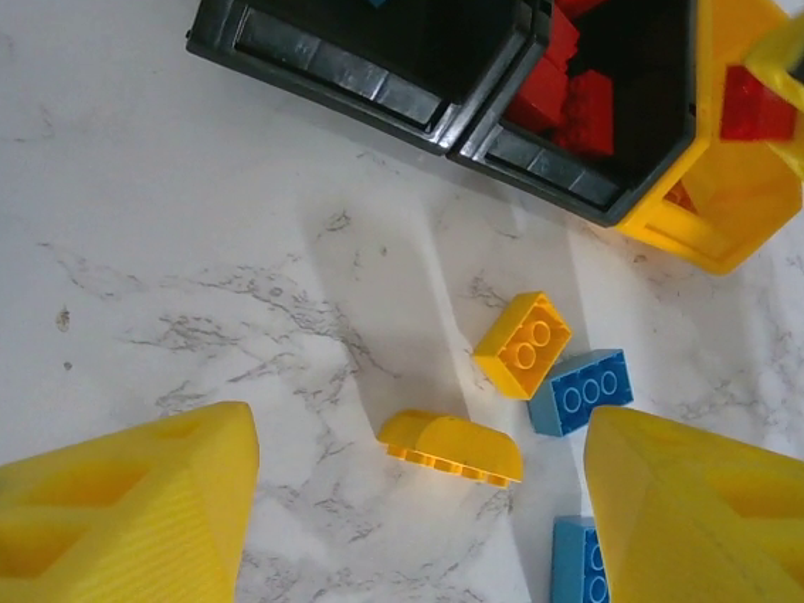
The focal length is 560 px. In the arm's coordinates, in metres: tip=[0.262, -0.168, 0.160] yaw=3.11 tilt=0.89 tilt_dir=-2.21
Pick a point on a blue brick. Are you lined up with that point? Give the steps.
Blue brick: at (582, 390)
Going straight down, the gripper lands at: (203, 388)
Gap right in the picture ≈ 0.192 m
Gap up in the picture ≈ -0.004 m
Picture right, in the arm's axes = (cos(yaw), sin(yaw)) = (cos(3.11), sin(3.11)) = (-1.000, 0.032)
Picture up, in the arm's axes = (-sin(yaw), cos(yaw)) = (-0.032, -1.000)
Move = gap right × picture right + gap up × picture up = 0.192 × (-1.000, 0.032) + (-0.004) × (-0.032, -1.000) = (-0.192, 0.010) m
New position = tip + move = (0.262, -0.168) + (-0.192, 0.010) = (0.070, -0.158) m
Length of the move = √((-0.192)² + 0.010²) = 0.192 m
Lined up (within 0.02 m)? 0.192 ≥ 0.02, so no
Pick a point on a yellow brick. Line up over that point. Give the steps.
Yellow brick: at (523, 341)
Going straight down, the gripper lands at: (203, 388)
Gap right in the picture ≈ 0.152 m
Gap up in the picture ≈ 0.022 m
Picture right, in the arm's axes = (cos(yaw), sin(yaw)) = (cos(3.11), sin(3.11)) = (-1.000, 0.032)
Picture up, in the arm's axes = (-sin(yaw), cos(yaw)) = (-0.032, -1.000)
Move = gap right × picture right + gap up × picture up = 0.152 × (-1.000, 0.032) + 0.022 × (-0.032, -1.000) = (-0.153, -0.017) m
New position = tip + move = (0.262, -0.168) + (-0.153, -0.017) = (0.109, -0.185) m
Length of the move = √((-0.153)² + (-0.017)²) = 0.154 m
Lined up already (within 0.02 m)? 0.154 ≥ 0.02, so no
